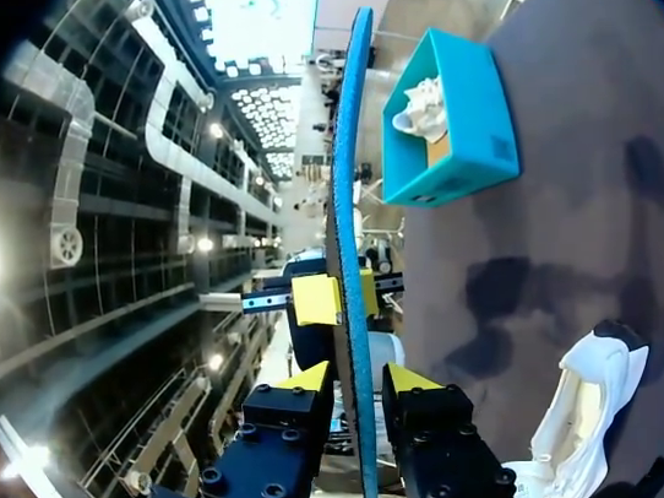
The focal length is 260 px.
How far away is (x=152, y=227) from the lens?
4502 millimetres

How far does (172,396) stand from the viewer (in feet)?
13.67

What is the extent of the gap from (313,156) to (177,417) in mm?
7259

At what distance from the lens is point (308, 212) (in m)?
6.73

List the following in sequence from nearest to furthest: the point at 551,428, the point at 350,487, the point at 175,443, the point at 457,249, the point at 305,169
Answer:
1. the point at 551,428
2. the point at 457,249
3. the point at 350,487
4. the point at 175,443
5. the point at 305,169

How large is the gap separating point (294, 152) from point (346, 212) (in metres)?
7.58

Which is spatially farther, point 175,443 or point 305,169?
point 305,169

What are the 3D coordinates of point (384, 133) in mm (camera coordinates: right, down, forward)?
(143, -339, 686)

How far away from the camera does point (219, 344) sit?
6348 mm

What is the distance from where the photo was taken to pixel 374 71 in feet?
14.53

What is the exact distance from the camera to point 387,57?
11.634 feet

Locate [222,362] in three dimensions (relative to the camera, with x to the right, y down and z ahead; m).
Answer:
(-3.086, 3.012, 6.140)

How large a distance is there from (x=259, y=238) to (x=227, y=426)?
17.615 ft

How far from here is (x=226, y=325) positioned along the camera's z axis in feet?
21.65

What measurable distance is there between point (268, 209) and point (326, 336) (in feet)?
24.40

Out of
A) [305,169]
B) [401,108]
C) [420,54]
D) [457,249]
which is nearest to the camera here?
[420,54]

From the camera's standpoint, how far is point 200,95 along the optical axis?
199.31 inches

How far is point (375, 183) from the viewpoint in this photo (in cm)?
413.8

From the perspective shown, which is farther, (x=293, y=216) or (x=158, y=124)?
(x=293, y=216)

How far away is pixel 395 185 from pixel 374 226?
3800 mm

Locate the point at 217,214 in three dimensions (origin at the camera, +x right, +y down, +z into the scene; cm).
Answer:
(-333.2, -104.5, 694.2)

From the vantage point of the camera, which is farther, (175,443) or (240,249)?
(240,249)

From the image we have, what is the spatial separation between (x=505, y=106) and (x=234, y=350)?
25.111 ft
